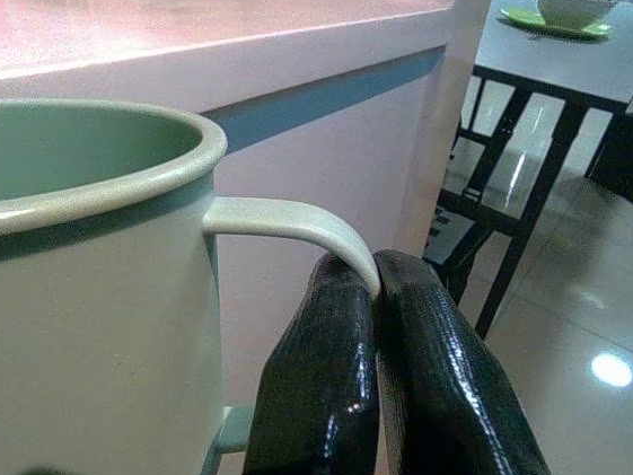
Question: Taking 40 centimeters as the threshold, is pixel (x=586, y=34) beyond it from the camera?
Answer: yep

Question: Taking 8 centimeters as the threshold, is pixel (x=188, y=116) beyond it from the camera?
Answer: yep

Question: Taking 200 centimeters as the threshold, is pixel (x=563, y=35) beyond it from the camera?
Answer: nope

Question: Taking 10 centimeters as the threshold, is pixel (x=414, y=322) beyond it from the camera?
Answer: nope

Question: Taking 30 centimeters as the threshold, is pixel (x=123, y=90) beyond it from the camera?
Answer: nope

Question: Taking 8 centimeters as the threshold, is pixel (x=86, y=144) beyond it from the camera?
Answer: yep

